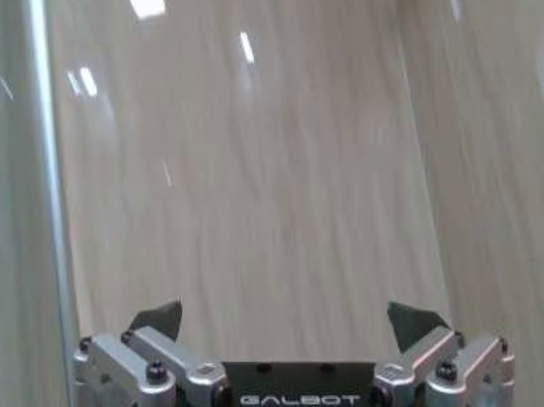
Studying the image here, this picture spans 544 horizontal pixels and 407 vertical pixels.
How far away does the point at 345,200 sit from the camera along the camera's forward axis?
72.6 centimetres

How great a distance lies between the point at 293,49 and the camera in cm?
73.2

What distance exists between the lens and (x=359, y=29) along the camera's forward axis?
0.749m

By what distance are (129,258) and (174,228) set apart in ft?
0.258

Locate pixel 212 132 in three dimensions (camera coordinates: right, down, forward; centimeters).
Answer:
(-9.8, -8.9, 71.0)

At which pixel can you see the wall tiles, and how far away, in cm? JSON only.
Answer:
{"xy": [233, 111], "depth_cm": 71.5}

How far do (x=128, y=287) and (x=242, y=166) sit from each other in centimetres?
23.1

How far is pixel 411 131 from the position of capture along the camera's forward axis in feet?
2.438

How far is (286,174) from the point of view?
72.0cm

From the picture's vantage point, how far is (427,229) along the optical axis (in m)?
0.737

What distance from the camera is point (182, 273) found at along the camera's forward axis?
693mm

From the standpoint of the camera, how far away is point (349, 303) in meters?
0.717

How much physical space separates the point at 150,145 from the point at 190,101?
0.084m

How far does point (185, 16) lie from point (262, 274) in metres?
0.347

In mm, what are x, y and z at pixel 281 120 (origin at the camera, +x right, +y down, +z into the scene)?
(16, -105, 724)
